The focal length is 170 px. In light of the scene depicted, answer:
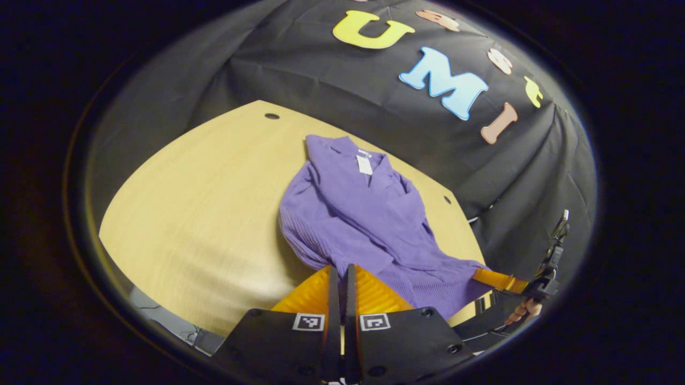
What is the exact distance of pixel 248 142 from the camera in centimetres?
40.4

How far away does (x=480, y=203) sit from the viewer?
0.936 meters

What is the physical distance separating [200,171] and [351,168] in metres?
0.412

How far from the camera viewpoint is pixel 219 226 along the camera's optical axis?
0.223m

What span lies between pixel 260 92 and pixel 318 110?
381 millimetres

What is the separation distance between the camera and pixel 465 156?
765 millimetres

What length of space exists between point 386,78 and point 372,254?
2.617 feet

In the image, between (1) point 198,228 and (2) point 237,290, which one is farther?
(1) point 198,228

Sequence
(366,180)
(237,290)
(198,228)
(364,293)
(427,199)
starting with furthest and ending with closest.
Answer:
1. (427,199)
2. (366,180)
3. (198,228)
4. (237,290)
5. (364,293)

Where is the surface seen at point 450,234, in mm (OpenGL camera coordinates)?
(414, -166, -543)

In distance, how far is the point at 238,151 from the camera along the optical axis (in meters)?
0.362

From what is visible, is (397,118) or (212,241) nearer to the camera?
(212,241)

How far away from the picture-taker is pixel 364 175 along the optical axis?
0.526m

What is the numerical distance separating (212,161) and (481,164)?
1.237 m

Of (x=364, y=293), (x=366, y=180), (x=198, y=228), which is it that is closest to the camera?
(x=364, y=293)

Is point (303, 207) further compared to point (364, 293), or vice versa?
point (303, 207)

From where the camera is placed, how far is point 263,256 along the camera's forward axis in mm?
229

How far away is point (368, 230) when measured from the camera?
326 mm

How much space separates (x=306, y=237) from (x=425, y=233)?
14.23 inches

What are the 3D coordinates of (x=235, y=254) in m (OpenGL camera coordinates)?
(-0.160, -0.100, -0.208)

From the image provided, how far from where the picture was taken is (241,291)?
172 mm

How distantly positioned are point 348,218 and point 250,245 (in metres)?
0.190

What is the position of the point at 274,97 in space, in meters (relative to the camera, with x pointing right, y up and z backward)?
(-0.364, 0.599, -0.722)
